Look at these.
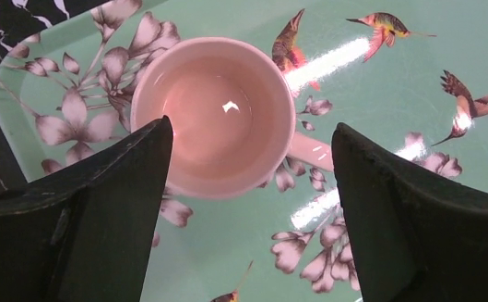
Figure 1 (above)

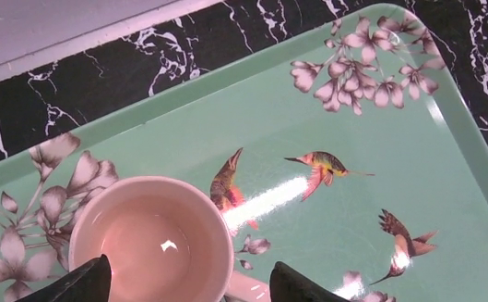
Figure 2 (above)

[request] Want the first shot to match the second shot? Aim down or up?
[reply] up
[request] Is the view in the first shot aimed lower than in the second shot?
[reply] yes
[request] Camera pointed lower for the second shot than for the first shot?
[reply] no
